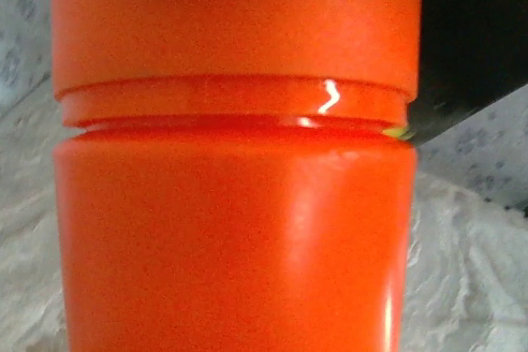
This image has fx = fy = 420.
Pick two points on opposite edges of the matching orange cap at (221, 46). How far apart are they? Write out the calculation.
Actual size: about 5.1 cm
Endpoints: (54, 46), (418, 46)
Size in the image = 418 - 54 = 364 px
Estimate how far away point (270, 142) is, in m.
0.049
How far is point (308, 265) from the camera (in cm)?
5.1
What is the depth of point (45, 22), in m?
0.565
